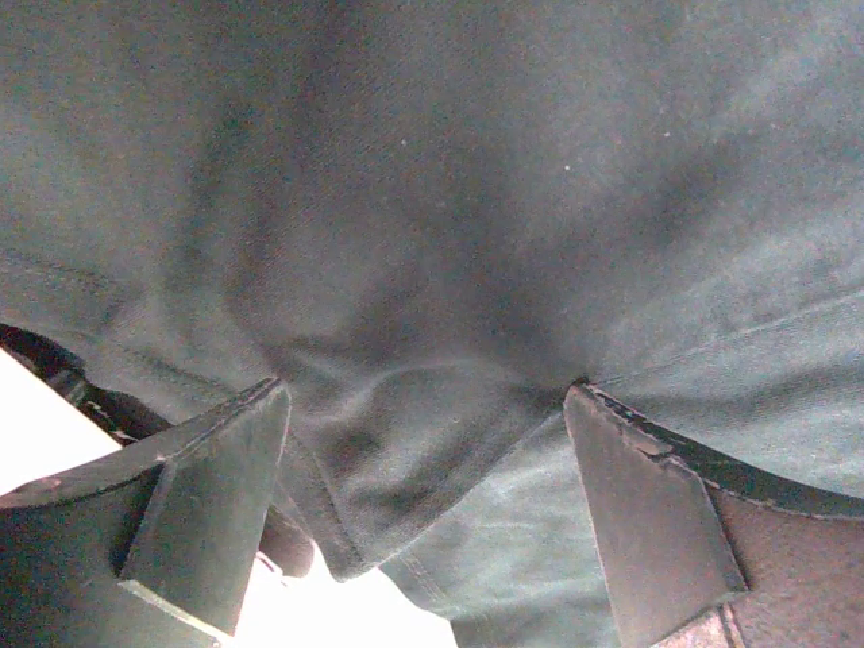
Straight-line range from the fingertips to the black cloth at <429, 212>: 5 cm.
